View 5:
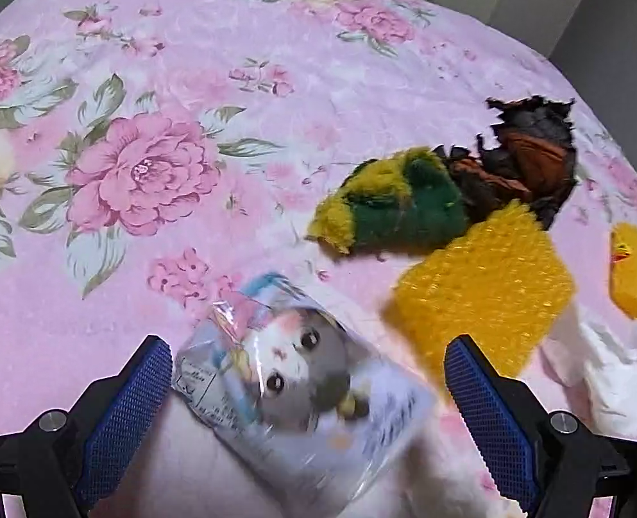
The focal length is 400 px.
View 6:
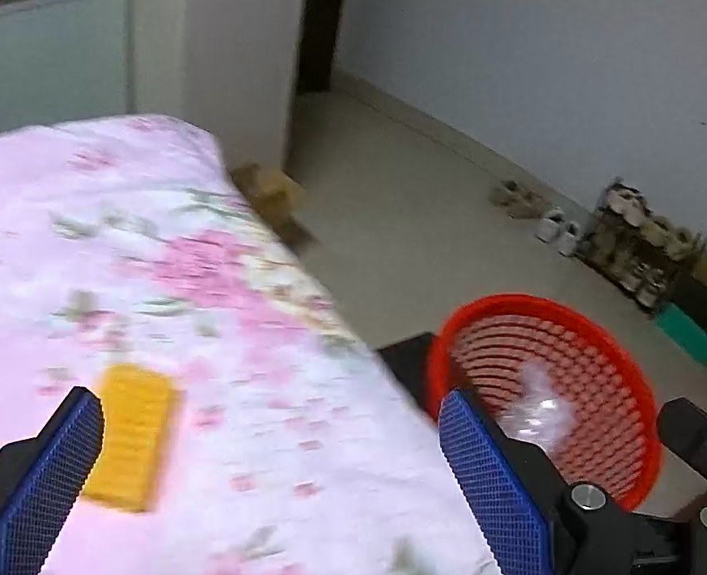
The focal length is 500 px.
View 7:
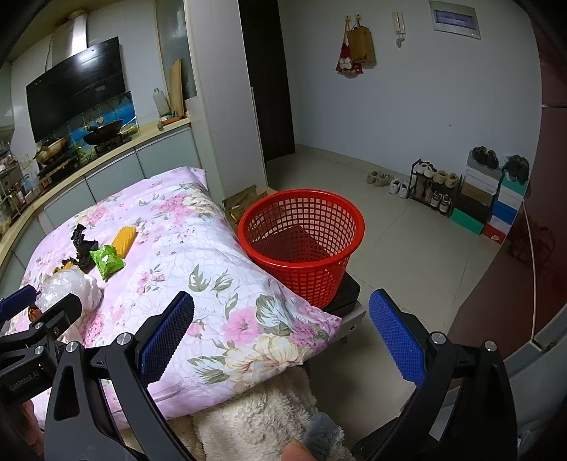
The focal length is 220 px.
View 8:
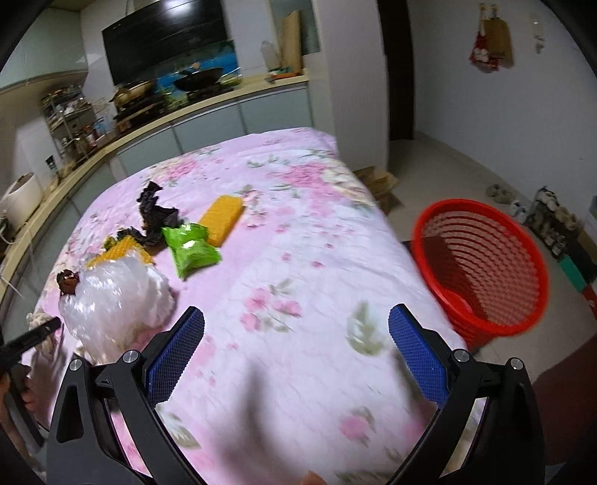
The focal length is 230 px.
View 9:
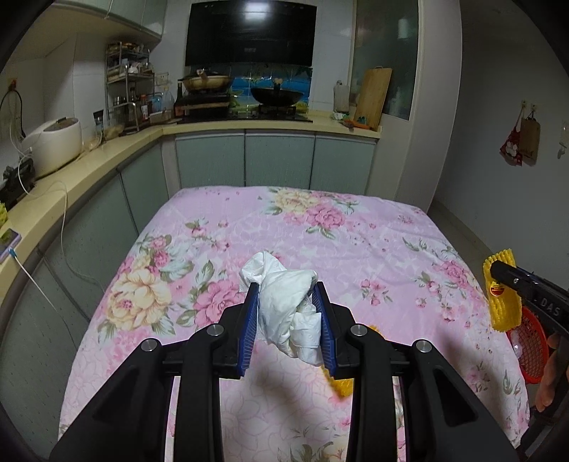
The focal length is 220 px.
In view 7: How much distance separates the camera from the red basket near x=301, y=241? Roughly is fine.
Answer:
The red basket near x=301, y=241 sits about 19 inches away.
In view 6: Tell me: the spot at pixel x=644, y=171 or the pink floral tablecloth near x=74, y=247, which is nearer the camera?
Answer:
The nearer one is the pink floral tablecloth near x=74, y=247.
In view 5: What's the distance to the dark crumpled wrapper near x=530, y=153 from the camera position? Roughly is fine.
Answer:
7 inches or so.
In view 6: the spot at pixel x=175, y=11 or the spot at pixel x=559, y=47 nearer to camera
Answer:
The spot at pixel x=175, y=11 is closer.
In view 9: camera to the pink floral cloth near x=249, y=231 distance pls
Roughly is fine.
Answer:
Maybe 15 inches.
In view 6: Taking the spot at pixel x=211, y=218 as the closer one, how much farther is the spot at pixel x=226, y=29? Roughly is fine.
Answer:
23 inches.
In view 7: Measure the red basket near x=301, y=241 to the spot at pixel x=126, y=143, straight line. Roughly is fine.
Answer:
Straight line: 48 inches.
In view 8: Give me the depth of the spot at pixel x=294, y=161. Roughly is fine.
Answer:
15 inches or so.
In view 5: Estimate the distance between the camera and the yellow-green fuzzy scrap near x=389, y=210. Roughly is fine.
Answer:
It's roughly 6 inches from the lens.
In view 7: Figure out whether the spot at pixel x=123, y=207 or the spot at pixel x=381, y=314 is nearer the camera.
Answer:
The spot at pixel x=381, y=314 is closest.
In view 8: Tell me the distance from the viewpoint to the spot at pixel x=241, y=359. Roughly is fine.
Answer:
Roughly 6 inches from the viewpoint.
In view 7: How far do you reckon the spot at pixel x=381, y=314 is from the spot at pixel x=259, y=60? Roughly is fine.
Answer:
They're about 98 inches apart.
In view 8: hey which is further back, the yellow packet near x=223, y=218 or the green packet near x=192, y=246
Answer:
The yellow packet is farther.
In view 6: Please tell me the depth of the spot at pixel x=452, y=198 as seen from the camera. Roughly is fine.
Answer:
Roughly 74 inches.
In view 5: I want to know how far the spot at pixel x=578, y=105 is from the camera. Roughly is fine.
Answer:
I'd say 15 inches.
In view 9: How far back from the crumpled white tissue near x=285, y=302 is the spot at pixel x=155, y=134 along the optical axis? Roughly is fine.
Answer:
Approximately 28 inches.
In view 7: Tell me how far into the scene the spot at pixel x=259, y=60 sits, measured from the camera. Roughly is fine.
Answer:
That's 69 inches.
